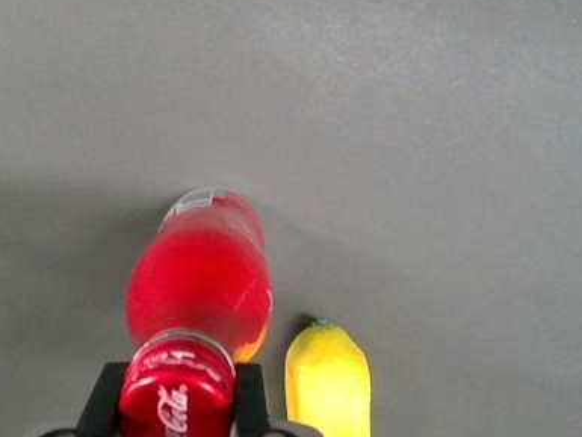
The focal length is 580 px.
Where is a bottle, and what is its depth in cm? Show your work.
Pixel: (198, 291)
Edges: (129, 325), (263, 334)
Size in pixels = √((263 − 129)² + (334 − 325)²) = 134 px
True size ≈ 4.2 cm
Depth = focal length × true size / size in pixels = 580 × 4.2 / 134 = 18.2 cm
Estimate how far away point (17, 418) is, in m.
0.321
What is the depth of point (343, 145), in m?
0.292
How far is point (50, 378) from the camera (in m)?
0.317
